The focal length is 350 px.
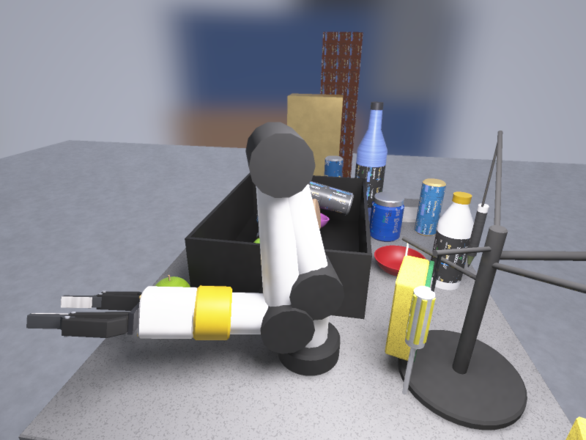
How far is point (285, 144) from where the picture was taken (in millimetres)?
342

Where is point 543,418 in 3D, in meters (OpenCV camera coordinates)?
(0.299, 0.237, 0.418)

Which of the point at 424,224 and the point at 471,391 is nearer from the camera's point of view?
the point at 471,391

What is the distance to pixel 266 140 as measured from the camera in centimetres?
33.8

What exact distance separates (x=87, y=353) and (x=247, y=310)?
153.2 centimetres

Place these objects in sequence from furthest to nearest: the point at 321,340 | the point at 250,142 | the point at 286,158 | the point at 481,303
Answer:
the point at 321,340 → the point at 481,303 → the point at 250,142 → the point at 286,158

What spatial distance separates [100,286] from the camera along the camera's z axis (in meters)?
2.07

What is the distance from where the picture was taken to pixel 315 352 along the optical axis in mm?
462

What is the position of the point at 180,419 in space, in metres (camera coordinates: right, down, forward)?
(-0.131, 0.233, 0.409)

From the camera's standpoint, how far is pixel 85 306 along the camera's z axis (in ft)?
1.48

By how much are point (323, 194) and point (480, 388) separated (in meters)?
0.46

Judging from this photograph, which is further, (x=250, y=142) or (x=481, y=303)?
(x=481, y=303)

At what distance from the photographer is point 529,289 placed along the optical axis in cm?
210.5

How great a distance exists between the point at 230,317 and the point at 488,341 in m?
0.40

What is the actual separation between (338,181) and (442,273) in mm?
356

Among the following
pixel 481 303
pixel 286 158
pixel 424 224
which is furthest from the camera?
pixel 424 224

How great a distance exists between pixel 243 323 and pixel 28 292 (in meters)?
2.16

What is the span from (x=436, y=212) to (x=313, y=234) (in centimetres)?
53.5

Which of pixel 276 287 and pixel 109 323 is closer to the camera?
pixel 109 323

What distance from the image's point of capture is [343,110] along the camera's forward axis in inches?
111.19

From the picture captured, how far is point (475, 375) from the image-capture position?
0.46m

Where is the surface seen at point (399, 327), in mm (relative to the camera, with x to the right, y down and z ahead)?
(132, 133, 434)

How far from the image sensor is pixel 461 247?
0.62m
